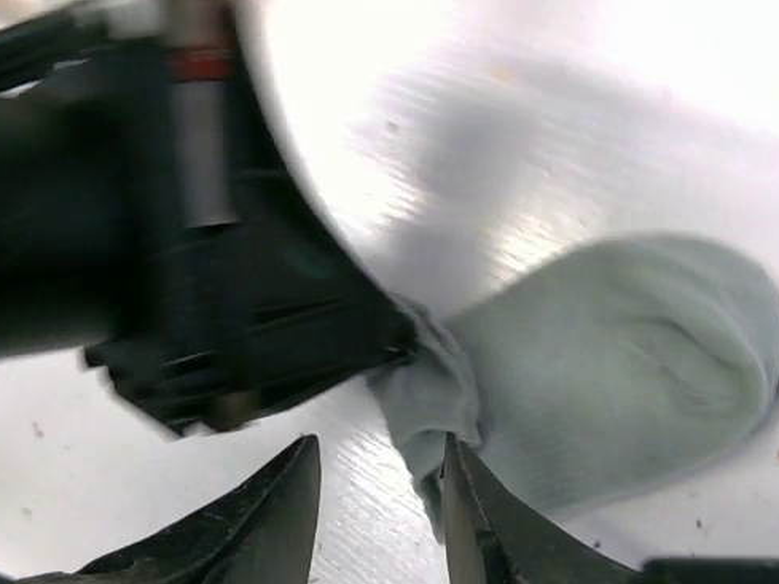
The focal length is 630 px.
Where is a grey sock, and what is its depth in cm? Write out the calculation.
Position in the image: (623, 365)
Edges: (549, 265), (625, 491)
Size in pixels = sqrt((625 - 549)^2 + (491 - 265)^2) = 238 px
Real size ≈ 7.9 cm
Depth = focal length * real size / size in pixels = 630 * 7.9 / 238 = 20.9 cm
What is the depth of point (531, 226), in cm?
21.8
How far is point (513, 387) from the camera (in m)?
0.22
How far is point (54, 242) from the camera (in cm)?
12.0
